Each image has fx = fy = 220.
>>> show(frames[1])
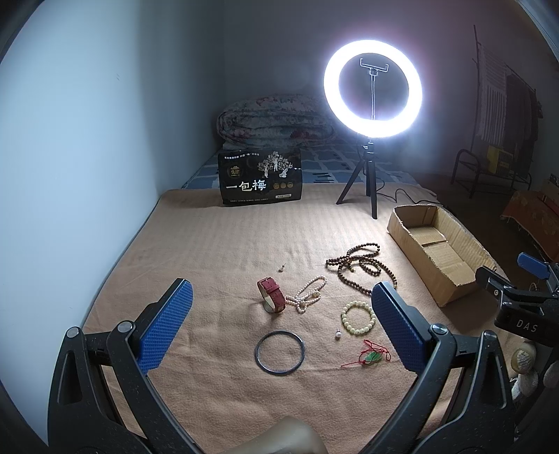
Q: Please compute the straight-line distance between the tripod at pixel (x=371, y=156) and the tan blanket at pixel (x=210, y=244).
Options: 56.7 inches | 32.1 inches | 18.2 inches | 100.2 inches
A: 18.2 inches
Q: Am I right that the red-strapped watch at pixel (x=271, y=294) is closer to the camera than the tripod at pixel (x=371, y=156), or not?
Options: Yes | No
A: Yes
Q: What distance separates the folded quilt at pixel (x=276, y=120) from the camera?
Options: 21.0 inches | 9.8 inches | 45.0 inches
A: 45.0 inches
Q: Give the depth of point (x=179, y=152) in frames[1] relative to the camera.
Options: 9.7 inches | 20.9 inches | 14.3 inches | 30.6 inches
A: 30.6 inches
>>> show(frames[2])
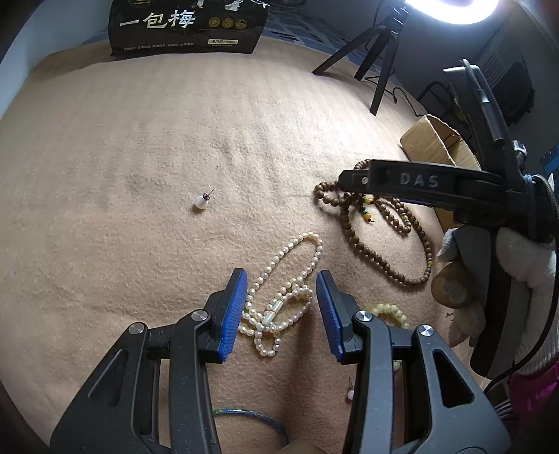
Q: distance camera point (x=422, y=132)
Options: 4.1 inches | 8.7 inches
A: 8.7 inches
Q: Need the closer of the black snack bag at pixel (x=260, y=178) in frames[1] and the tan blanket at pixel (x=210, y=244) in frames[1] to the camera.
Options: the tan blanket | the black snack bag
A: the tan blanket
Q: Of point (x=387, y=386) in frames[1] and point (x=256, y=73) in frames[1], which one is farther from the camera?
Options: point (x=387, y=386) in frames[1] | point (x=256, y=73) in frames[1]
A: point (x=256, y=73) in frames[1]
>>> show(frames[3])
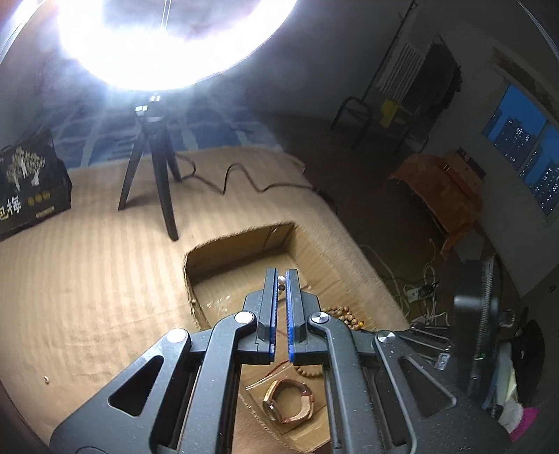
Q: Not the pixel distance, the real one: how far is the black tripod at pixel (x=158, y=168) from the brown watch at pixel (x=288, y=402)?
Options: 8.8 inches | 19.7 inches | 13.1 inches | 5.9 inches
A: 13.1 inches
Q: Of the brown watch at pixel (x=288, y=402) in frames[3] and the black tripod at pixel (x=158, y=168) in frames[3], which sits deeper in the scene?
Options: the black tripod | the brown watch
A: the black tripod
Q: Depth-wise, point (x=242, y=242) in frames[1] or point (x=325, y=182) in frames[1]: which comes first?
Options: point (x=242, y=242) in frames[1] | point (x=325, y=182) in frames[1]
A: point (x=242, y=242) in frames[1]
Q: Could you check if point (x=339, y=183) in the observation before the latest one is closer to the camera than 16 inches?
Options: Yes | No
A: Yes
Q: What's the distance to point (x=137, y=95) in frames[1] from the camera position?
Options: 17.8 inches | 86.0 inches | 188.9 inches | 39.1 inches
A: 17.8 inches
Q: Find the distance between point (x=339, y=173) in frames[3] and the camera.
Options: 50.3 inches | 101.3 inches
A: 50.3 inches
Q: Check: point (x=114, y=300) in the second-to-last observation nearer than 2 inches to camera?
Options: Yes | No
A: No
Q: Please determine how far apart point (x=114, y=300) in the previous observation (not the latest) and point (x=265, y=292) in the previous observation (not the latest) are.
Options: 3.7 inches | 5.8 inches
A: 3.7 inches
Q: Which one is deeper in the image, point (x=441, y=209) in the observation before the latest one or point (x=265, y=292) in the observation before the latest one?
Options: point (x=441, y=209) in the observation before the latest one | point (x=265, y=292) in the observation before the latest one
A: point (x=441, y=209) in the observation before the latest one
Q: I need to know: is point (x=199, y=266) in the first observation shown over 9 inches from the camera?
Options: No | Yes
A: Yes
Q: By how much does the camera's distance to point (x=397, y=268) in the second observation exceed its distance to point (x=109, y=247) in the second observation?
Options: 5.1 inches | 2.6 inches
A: 2.6 inches
